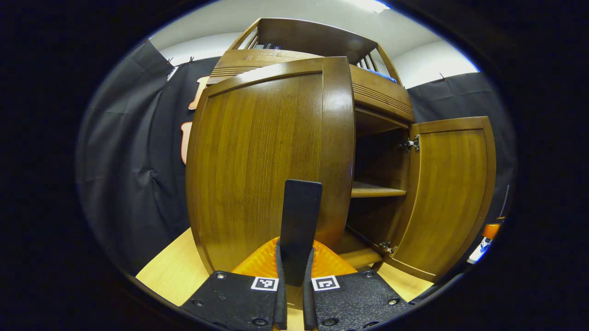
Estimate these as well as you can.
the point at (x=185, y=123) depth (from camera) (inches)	30.2
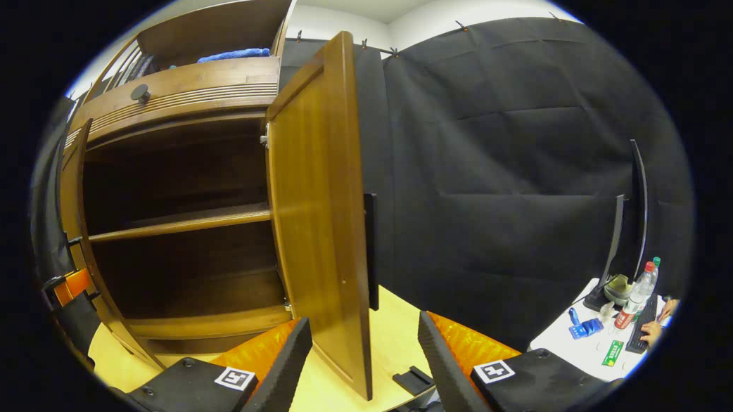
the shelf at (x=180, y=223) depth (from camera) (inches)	11.9
